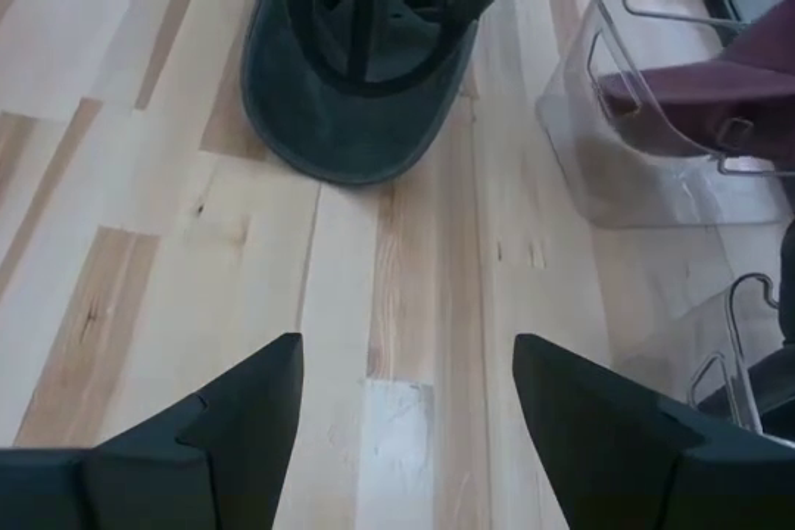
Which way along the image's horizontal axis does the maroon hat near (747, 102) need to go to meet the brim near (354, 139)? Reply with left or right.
Left.

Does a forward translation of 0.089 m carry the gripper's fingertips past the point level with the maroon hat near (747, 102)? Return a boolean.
False

